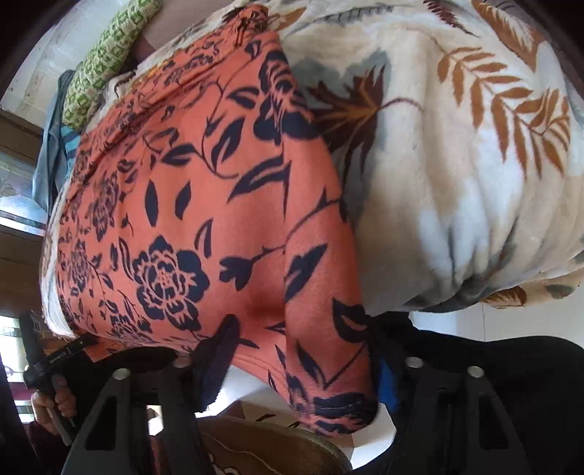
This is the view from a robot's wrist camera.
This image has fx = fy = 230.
the spot at 165,242 depth value (cm): 13.6
true distance the spot at 165,242 to the spot at 312,386 (cm): 12.8
distance camera to the spot at 312,386 (cm): 8.6
distance to the spot at 143,129 minus distance to the spot at 172,205 (cm): 5.5
camera-nearest of the spot at 309,291 and the spot at 331,130: spot at 309,291
measured depth of the spot at 273,206 (cm): 11.3
